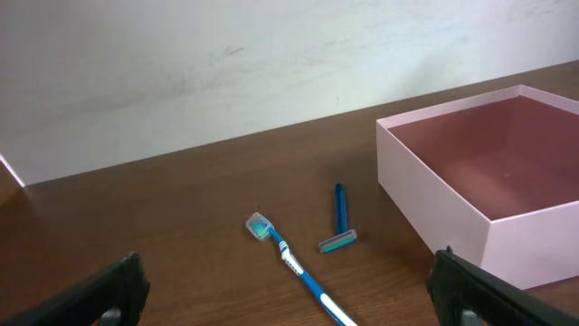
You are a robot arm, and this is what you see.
Operator check: the blue toothbrush at (260,226) left or right of TCP?
left
What is the depth gap between the gripper fingertips and the blue toothbrush at (260,226), along the approach direction only?
21.4 centimeters
